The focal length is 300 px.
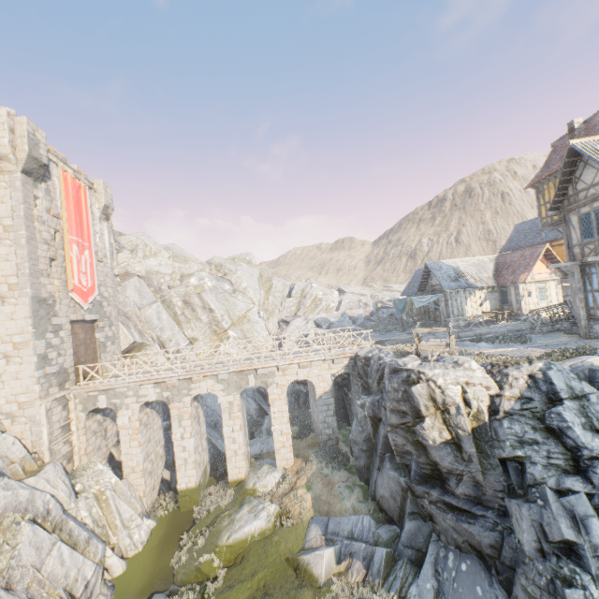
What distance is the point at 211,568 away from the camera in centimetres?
1277

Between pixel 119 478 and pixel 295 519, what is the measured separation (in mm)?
11065

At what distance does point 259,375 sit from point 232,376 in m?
1.69

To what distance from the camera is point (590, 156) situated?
1398 cm

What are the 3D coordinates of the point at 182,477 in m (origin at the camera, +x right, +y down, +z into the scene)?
(-7.13, 10.82, 18.17)

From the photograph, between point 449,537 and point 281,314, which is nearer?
point 449,537

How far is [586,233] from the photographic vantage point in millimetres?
15391

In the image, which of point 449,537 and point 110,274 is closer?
point 449,537

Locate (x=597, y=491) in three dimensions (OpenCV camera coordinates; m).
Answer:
(8.09, 5.22, 8.12)

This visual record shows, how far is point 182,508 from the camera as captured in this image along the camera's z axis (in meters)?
18.1

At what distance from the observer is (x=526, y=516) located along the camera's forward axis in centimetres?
860

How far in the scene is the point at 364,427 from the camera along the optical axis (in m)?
16.1

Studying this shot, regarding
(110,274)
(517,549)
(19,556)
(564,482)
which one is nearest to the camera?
(564,482)

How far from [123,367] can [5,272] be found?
11.2 meters

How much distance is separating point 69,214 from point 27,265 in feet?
16.9

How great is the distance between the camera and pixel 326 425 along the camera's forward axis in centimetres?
1933

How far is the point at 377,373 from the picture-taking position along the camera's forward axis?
51.8 ft

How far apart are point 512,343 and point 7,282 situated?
2706 centimetres

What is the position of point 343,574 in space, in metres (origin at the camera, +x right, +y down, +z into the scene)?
(1.68, 10.60, 11.55)

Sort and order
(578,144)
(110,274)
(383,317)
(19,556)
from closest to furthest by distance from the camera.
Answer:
(19,556)
(578,144)
(110,274)
(383,317)

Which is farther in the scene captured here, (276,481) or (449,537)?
(276,481)

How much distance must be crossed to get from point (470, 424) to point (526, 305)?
2111cm

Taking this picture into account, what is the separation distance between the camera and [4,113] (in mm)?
15070
